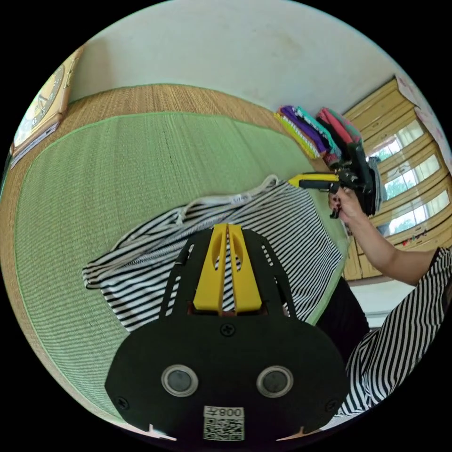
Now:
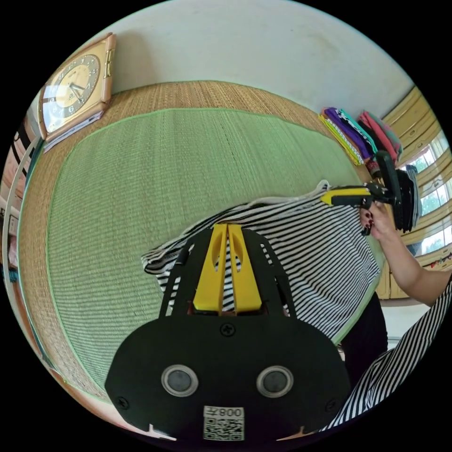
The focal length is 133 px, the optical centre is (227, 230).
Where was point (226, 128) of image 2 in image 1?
[168, 132]
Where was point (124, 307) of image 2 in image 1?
[81, 319]
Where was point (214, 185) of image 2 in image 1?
[149, 191]
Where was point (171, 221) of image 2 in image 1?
[108, 231]
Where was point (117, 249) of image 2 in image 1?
[67, 264]
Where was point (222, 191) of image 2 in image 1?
[156, 197]
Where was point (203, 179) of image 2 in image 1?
[138, 186]
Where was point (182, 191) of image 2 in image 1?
[118, 201]
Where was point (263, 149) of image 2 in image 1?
[204, 149]
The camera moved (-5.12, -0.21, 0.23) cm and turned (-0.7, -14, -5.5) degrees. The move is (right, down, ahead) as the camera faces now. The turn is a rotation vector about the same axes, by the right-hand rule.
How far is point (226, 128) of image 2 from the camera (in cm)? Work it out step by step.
Same point in image 1: (168, 132)
Lens distortion: too large to triangulate
Depth ~ 25.4 cm
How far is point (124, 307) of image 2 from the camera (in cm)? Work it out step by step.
Same point in image 1: (81, 319)
Lens distortion: too large to triangulate
Depth ~ 13.8 cm
